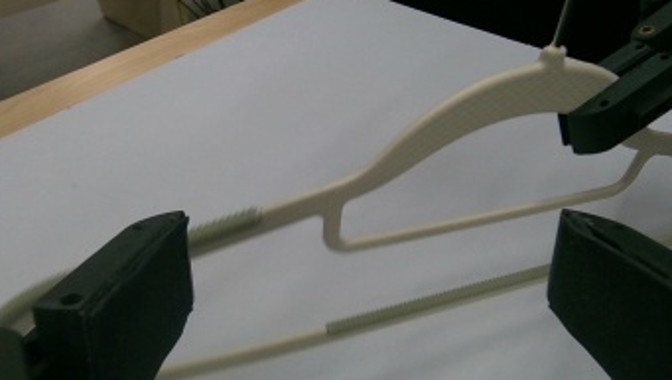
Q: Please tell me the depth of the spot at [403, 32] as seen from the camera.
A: About 19.7 inches.
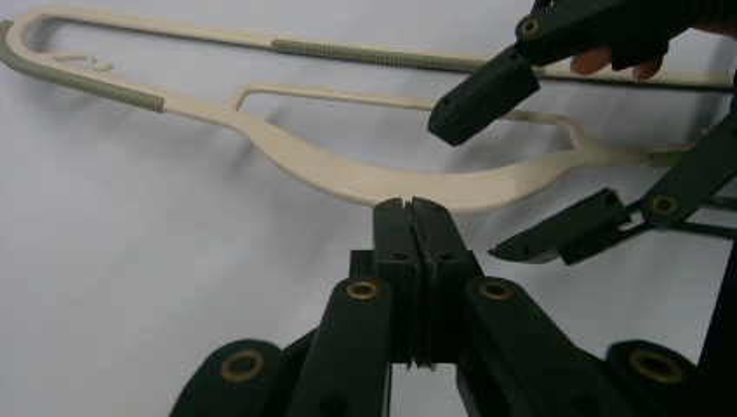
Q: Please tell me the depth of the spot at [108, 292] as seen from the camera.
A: About 6.1 inches.
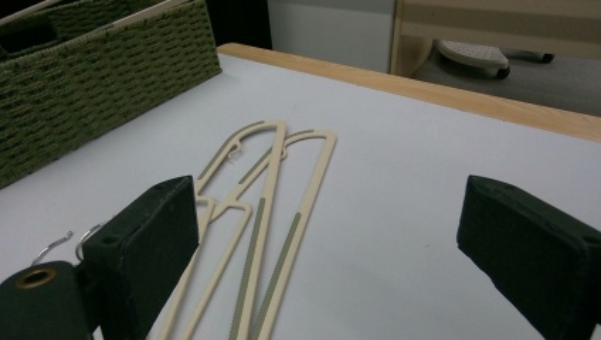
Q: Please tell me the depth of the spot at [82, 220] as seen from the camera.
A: About 12.1 inches.
